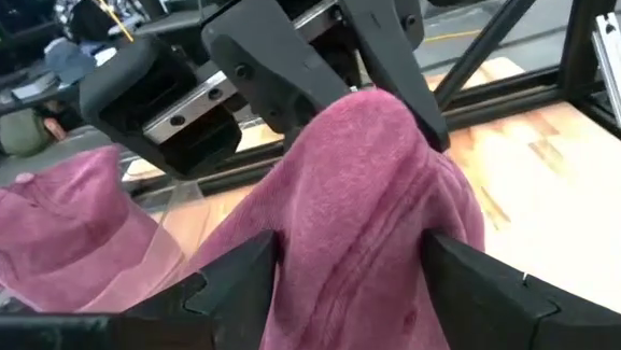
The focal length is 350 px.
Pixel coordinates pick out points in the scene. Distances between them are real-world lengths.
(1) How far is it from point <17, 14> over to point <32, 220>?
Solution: approx. 366.2 cm
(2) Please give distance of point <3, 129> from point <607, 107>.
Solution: approx. 393.5 cm
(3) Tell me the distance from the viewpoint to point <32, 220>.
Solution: approx. 35.7 cm
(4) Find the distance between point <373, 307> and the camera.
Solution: approx. 10.1 cm
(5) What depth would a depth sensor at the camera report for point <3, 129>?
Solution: approx. 300.1 cm
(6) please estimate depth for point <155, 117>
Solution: approx. 14.7 cm
